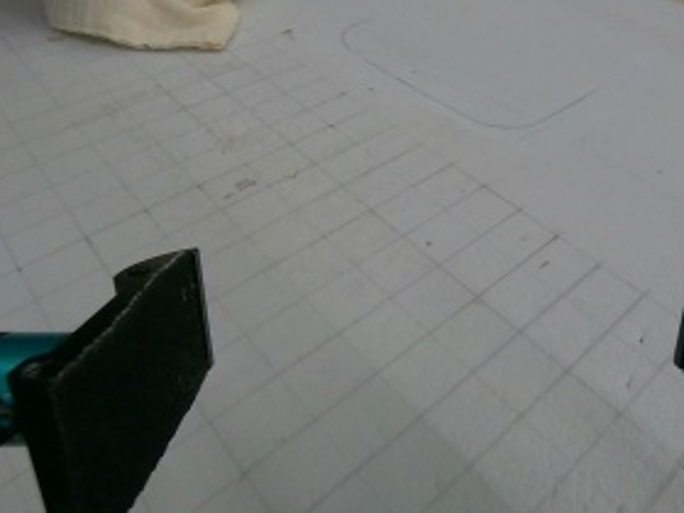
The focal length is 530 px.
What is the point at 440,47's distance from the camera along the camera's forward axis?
1.020ft

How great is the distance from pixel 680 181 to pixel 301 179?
167mm

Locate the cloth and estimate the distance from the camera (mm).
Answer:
(142, 1), 316 mm

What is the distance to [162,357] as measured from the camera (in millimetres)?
84

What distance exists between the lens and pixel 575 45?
312 millimetres

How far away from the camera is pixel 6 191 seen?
0.763ft

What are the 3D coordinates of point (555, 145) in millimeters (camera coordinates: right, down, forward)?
(101, -53, 243)

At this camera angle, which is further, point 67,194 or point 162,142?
point 162,142

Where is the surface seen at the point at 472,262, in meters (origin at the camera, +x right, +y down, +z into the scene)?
(0.049, 0.002, 0.195)

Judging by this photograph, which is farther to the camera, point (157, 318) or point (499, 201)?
point (499, 201)

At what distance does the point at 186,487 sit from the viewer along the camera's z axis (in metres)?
0.146

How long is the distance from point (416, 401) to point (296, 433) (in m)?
0.036

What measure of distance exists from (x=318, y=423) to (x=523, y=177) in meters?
0.140

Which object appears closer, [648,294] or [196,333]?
[196,333]

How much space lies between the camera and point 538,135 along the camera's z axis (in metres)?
0.249

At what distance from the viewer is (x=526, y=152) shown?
0.240 m

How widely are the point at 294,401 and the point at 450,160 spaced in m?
0.132

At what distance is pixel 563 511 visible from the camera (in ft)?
0.443
